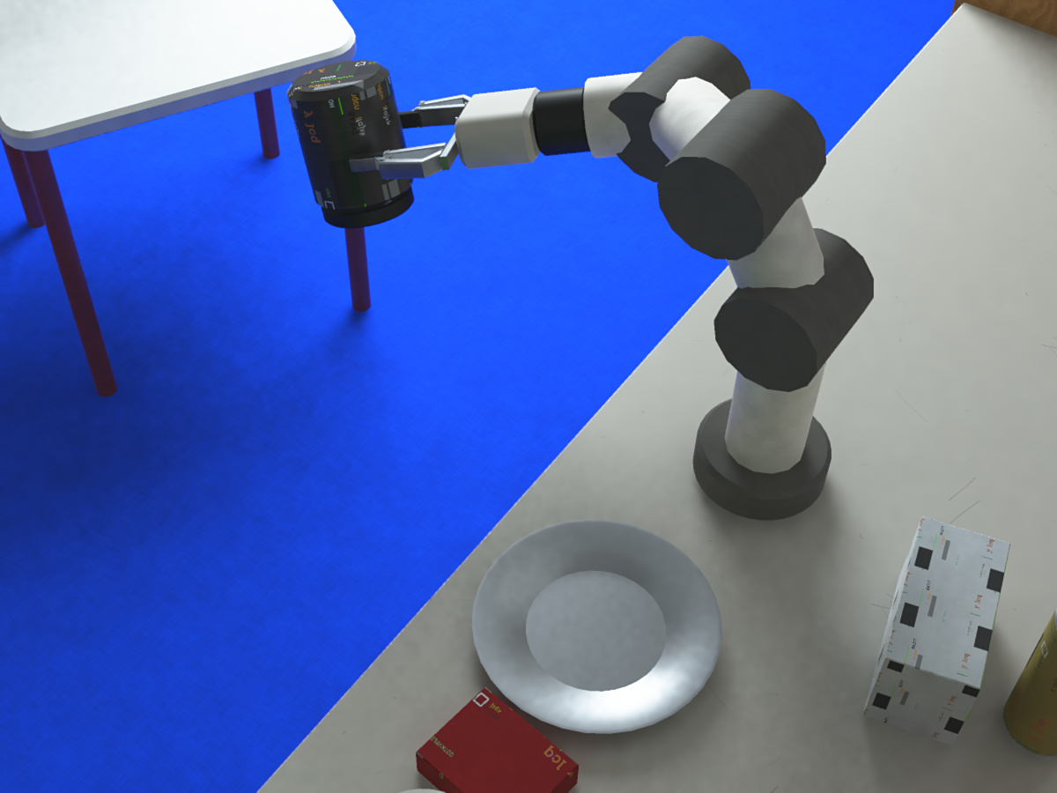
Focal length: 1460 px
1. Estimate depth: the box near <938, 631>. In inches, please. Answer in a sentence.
The scene depth at the box near <938, 631> is 39.3 inches.
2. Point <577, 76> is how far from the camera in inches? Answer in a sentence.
In this image, the depth of point <577, 76> is roughly 99.0 inches.
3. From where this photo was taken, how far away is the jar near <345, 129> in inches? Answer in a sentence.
From the viewpoint of this photo, the jar near <345, 129> is 46.1 inches away.
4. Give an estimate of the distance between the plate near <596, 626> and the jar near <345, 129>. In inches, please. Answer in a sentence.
Measured point to point, the plate near <596, 626> and the jar near <345, 129> are 17.4 inches apart.
